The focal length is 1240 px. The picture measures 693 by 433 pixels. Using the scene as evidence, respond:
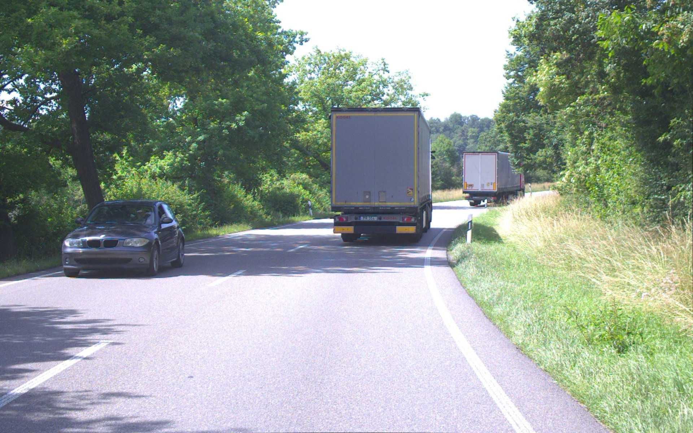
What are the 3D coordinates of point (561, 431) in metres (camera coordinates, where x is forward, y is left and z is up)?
(8.14, -1.43, -1.43)

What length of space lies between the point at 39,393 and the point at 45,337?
378 centimetres

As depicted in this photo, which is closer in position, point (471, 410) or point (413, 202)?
point (471, 410)

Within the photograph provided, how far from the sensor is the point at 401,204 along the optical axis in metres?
34.6

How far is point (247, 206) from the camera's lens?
2340 inches

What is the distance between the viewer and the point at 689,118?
86.3ft

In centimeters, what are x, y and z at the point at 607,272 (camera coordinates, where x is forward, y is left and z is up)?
(2106, -448, -102)

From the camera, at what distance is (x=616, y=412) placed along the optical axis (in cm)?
839

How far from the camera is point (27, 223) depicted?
30.6 metres

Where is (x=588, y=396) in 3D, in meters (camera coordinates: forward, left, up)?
(9.31, -1.84, -1.38)

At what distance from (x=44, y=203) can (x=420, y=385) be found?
2283cm

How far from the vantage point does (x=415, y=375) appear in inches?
415

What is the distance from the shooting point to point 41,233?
101 feet

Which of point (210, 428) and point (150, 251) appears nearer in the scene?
point (210, 428)

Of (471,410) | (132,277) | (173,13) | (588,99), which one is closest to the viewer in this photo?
(471,410)

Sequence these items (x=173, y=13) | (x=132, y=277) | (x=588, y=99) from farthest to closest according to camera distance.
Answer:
(x=588, y=99) → (x=173, y=13) → (x=132, y=277)

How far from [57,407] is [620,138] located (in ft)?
96.0

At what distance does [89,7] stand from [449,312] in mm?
13169

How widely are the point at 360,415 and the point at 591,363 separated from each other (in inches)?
102

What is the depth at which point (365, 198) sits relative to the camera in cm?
3472

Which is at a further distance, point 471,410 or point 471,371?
point 471,371

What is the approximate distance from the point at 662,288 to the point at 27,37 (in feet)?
47.1

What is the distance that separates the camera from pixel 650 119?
2987 centimetres
